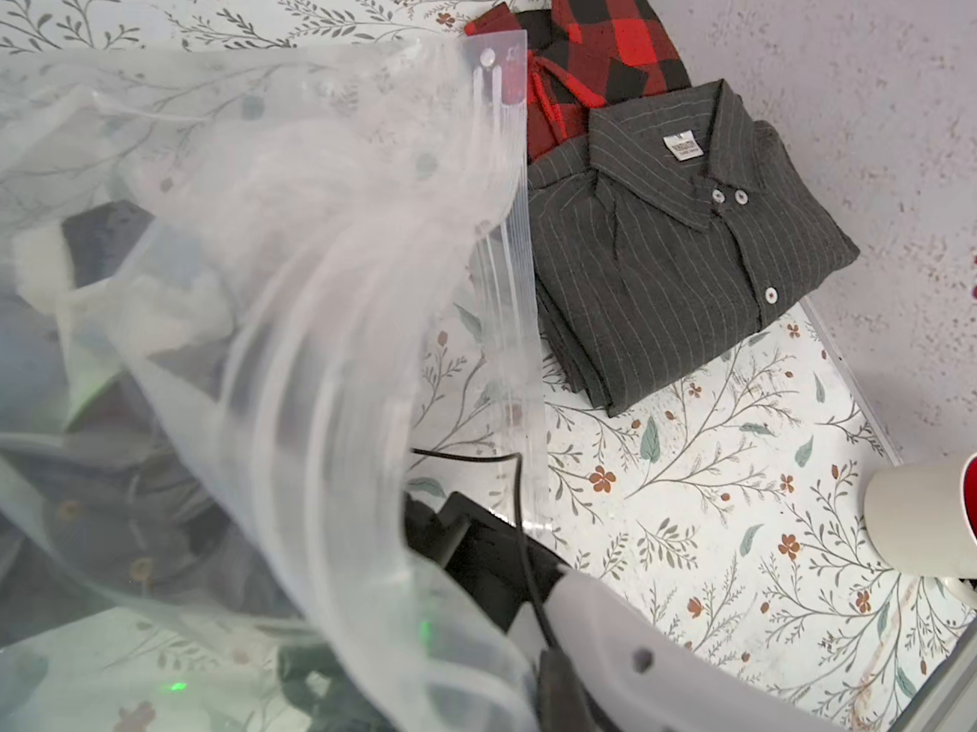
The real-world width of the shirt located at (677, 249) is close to 18.2cm.
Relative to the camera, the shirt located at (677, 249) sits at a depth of 37.6cm.
